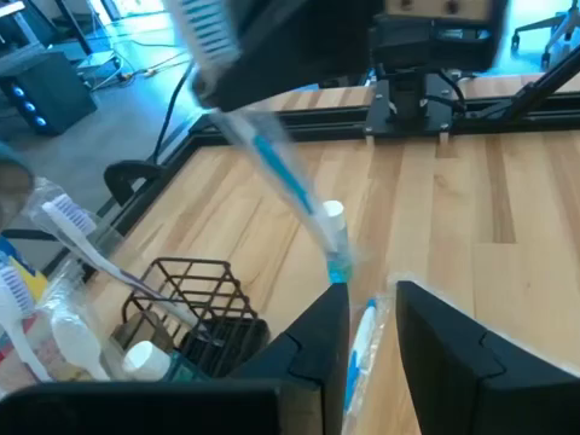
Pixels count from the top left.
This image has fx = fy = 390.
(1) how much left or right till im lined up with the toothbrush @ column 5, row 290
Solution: Left by 0.188 m.
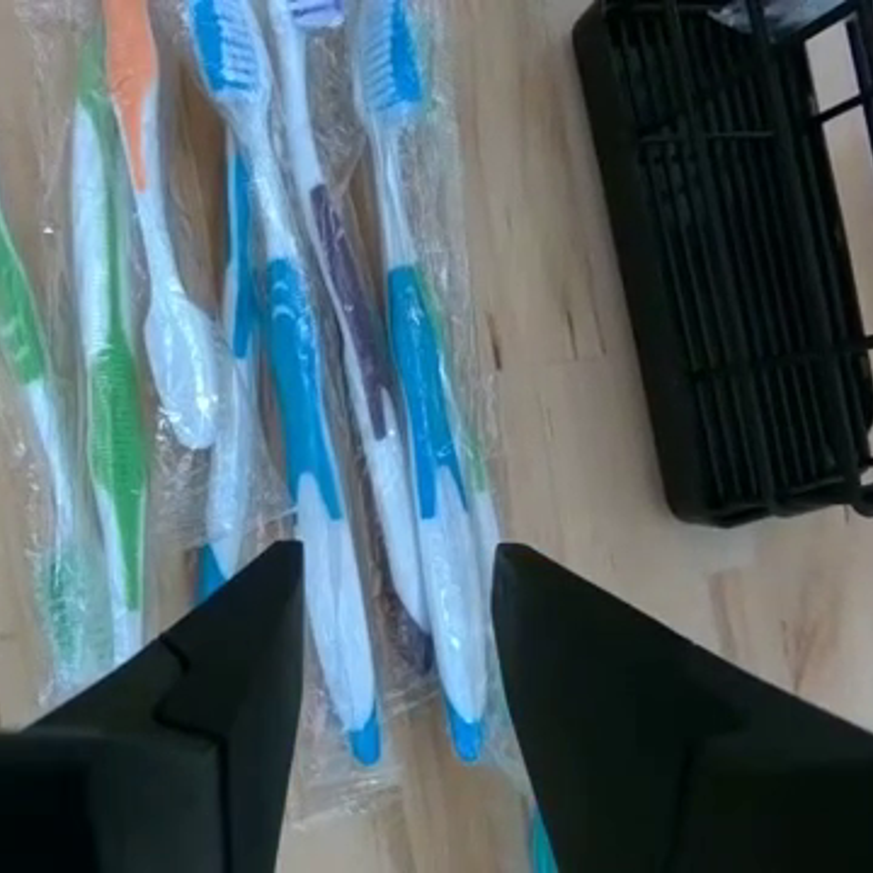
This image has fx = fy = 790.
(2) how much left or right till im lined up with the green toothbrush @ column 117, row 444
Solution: Left by 0.054 m.
